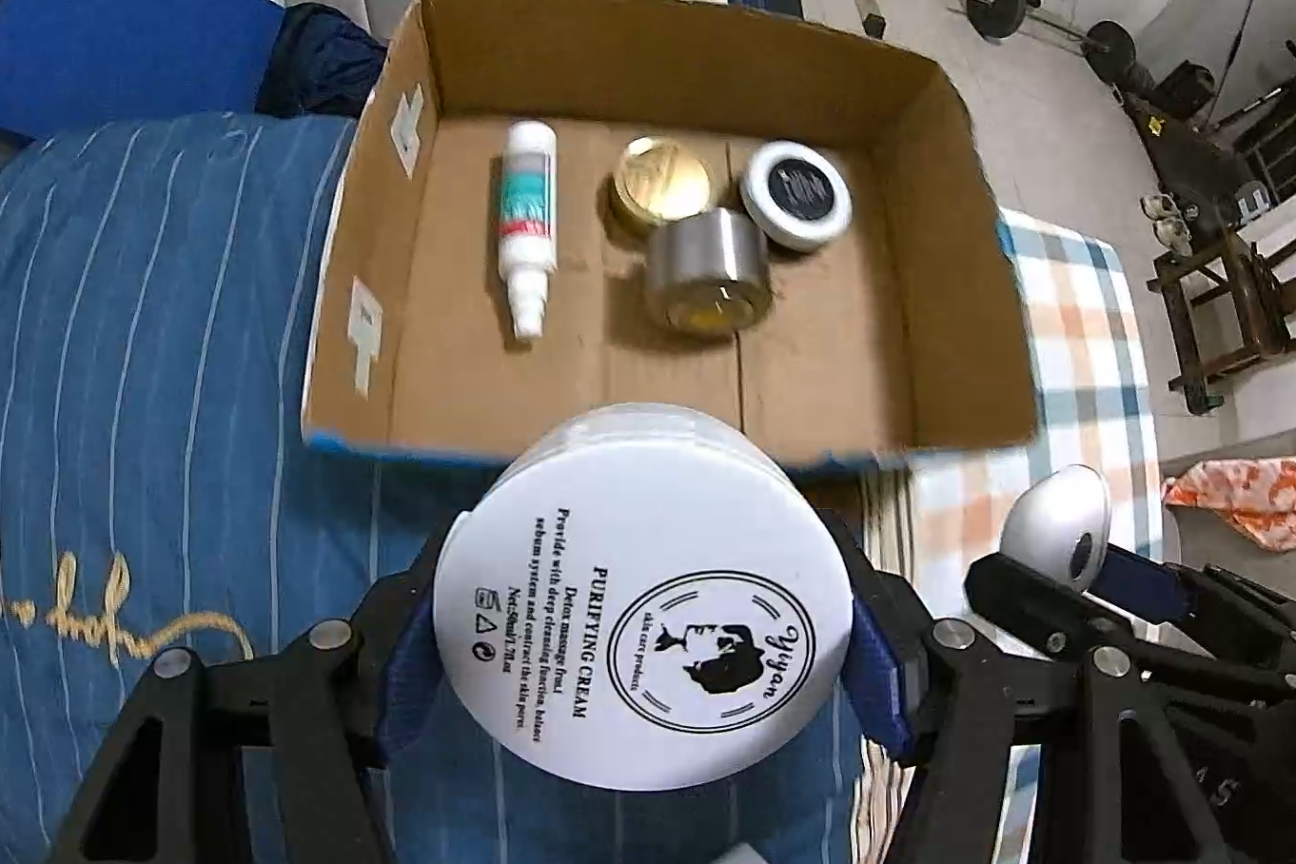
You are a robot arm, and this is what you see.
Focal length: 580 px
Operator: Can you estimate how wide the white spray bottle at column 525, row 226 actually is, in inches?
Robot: 1.3
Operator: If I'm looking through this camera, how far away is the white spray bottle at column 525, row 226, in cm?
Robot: 31.6
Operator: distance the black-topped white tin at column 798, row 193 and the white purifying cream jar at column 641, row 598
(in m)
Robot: 0.321
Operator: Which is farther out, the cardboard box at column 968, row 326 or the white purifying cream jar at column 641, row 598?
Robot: cardboard box
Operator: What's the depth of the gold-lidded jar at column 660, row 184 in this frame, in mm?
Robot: 344
